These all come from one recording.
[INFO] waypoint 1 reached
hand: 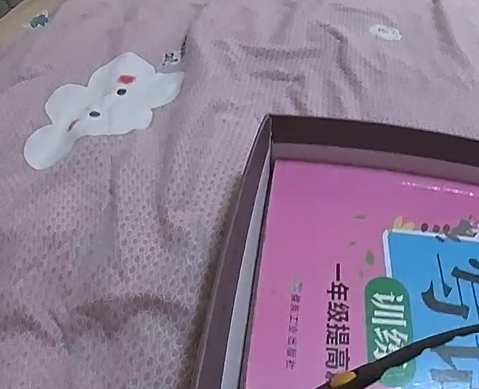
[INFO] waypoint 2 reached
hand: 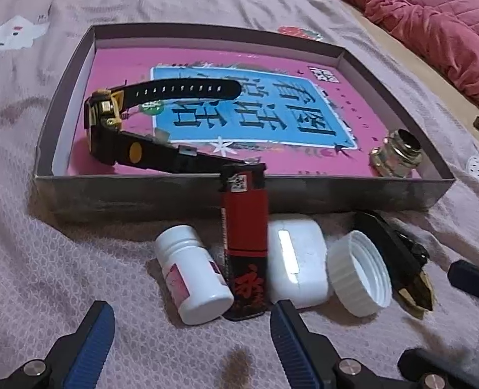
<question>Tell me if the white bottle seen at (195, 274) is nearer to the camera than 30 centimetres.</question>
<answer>yes</answer>
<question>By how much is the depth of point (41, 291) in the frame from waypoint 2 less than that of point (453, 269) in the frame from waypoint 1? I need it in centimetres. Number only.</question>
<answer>4.9</answer>
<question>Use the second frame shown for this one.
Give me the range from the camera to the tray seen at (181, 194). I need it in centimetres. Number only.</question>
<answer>15.9</answer>
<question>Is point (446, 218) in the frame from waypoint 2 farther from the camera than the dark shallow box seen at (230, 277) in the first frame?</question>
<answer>yes</answer>
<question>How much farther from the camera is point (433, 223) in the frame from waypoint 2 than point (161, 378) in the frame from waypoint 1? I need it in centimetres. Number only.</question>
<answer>8.9</answer>
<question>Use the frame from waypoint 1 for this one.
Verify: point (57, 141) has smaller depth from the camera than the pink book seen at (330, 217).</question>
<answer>no</answer>
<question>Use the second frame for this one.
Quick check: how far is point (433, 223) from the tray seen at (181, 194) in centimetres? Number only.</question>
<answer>21.5</answer>
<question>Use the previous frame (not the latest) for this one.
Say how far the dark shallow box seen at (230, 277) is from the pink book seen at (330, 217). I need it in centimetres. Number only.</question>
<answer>7.2</answer>
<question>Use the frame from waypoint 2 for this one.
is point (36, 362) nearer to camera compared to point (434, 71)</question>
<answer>yes</answer>
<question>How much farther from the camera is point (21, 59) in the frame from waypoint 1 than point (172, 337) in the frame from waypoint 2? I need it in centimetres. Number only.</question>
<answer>24.3</answer>
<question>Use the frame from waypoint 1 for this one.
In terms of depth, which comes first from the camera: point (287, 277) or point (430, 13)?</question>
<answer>point (287, 277)</answer>
